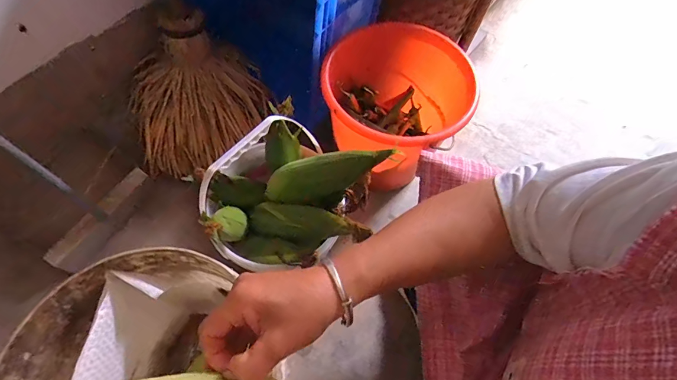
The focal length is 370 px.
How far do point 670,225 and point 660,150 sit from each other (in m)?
1.077

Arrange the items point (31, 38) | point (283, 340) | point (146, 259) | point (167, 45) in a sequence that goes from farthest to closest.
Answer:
point (167, 45), point (31, 38), point (146, 259), point (283, 340)

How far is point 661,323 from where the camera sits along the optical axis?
21.6 centimetres

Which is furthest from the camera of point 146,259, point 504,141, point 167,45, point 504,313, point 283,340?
point 504,141

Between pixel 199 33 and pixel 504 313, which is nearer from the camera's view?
pixel 504 313

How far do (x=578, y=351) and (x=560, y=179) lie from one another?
13.5cm

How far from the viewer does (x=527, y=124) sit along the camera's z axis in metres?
1.027

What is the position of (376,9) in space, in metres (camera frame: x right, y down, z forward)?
(0.092, -0.436, 0.889)

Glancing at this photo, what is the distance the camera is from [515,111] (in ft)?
3.404

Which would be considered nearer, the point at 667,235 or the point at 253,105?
the point at 667,235

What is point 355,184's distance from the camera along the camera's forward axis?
1.915 feet

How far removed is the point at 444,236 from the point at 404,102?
65.4cm

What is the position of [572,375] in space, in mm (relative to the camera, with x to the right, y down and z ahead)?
(161, 128, 255)

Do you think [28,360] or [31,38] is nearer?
[28,360]

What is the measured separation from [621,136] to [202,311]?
3.830ft

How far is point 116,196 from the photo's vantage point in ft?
2.621

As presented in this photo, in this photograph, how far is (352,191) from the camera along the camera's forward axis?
594 mm

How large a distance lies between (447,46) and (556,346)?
0.646 metres

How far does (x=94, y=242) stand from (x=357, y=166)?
593mm

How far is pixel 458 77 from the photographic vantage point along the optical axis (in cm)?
82.4

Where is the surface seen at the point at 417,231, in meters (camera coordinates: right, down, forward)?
(0.071, 0.037, 0.331)

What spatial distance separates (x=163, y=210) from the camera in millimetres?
842

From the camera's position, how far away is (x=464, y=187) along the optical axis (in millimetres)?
362
